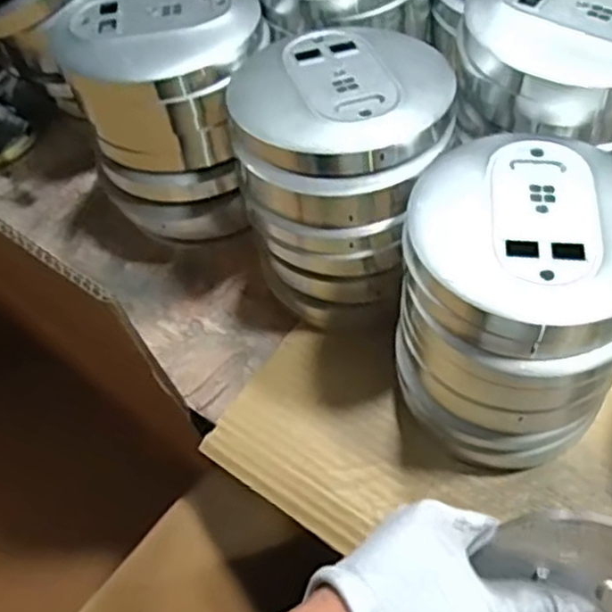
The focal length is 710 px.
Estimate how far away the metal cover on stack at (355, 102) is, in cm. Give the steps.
Edge pixels: (226, 99), (456, 99)
Actual span: about 14.0 cm
Span in the image = 456 - 226 = 230 px
Depth = focal length * actual span / span in the image = 710 * 14.0 / 230 = 43.2 cm
